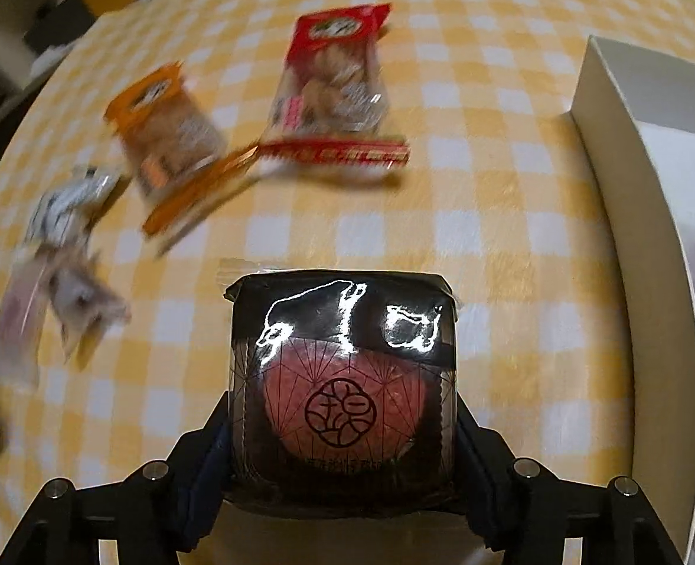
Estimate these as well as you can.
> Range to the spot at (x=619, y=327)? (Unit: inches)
~4.5 in
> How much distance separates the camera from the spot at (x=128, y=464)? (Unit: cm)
~12.8 cm
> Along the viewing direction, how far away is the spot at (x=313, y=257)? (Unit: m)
~0.146 m
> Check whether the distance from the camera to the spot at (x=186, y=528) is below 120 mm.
yes
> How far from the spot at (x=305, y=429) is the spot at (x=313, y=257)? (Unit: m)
~0.080 m
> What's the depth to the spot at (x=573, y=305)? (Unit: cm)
~12.1 cm
